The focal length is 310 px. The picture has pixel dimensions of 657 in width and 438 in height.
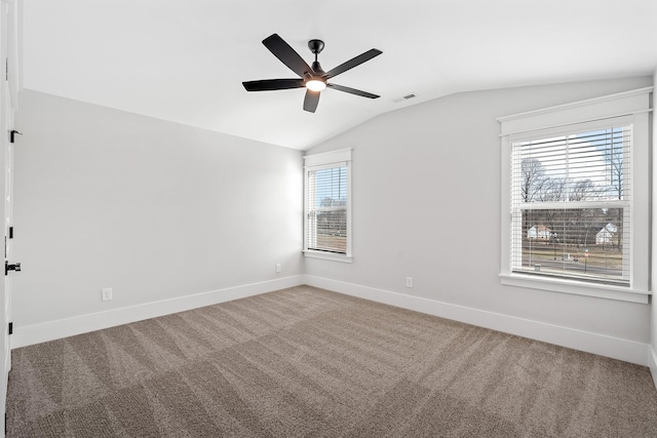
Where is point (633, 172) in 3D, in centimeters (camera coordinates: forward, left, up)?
(259, -254, 38)

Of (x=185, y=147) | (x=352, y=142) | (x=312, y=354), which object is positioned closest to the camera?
(x=312, y=354)

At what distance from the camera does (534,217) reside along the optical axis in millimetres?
3162

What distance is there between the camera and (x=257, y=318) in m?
3.64

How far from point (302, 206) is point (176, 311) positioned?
8.25 ft

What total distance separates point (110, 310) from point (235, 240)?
1651mm

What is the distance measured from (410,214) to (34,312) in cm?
408

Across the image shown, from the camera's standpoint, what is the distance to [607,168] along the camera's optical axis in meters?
2.76

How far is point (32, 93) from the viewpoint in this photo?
2898 millimetres

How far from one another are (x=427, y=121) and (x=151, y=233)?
3.59m

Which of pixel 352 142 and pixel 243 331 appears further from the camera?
pixel 352 142

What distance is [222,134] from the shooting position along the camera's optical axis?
4281 millimetres

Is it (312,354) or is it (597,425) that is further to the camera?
(312,354)

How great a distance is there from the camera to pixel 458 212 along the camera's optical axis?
361cm

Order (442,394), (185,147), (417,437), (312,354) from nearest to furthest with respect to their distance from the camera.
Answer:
(417,437) < (442,394) < (312,354) < (185,147)

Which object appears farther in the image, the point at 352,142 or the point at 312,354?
the point at 352,142

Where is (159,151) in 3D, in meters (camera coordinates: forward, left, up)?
(3.71, 2.01, 0.81)

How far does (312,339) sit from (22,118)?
11.1ft

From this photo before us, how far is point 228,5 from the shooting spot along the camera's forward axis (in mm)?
2072

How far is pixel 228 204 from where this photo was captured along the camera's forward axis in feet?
14.4

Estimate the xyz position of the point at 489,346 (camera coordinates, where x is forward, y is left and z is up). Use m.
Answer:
(2.93, -1.51, -1.20)

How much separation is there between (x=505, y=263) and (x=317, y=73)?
105 inches

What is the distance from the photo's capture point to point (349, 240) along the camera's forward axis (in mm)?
4719
